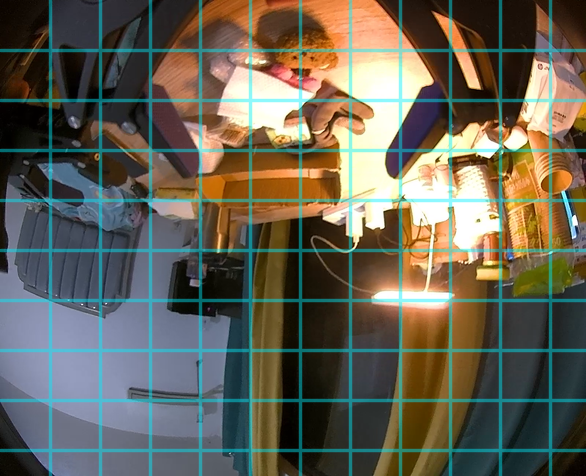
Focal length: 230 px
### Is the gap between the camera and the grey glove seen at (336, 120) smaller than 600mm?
Yep

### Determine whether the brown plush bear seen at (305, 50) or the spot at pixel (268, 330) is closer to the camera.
The brown plush bear seen at (305, 50)

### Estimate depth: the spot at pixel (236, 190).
485mm

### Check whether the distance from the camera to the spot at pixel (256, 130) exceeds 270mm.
Yep

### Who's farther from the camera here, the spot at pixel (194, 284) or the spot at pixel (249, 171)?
The spot at pixel (194, 284)

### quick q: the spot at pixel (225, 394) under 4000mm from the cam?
Yep

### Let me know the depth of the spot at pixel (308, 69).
224mm

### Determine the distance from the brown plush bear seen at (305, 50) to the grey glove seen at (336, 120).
127mm

